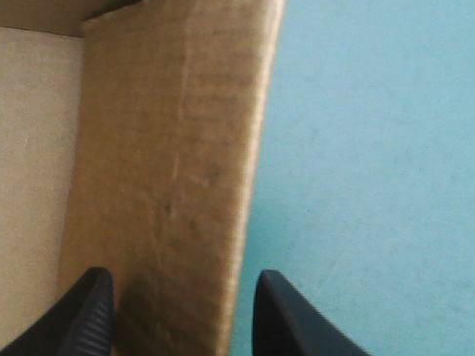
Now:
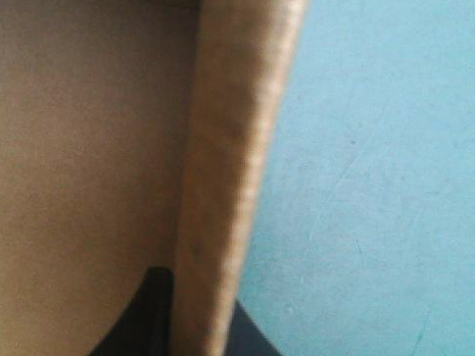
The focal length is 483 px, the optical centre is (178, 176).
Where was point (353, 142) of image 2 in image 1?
hidden
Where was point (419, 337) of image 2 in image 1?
out of view
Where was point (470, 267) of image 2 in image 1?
out of view
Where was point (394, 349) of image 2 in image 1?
out of view
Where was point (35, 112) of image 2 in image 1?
out of view
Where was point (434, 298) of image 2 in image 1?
out of view
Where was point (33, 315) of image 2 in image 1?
out of view
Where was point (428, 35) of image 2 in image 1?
[374, 183]
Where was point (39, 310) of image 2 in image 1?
out of view
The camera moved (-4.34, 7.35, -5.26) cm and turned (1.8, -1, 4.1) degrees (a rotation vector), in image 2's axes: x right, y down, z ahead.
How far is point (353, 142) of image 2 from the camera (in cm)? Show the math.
Match in image 1: hidden, so can't triangulate
Depth by eye ≈ 24.6 cm
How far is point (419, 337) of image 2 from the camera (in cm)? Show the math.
Match in image 1: out of view, so can't triangulate
Depth by eye ≈ 24.9 cm
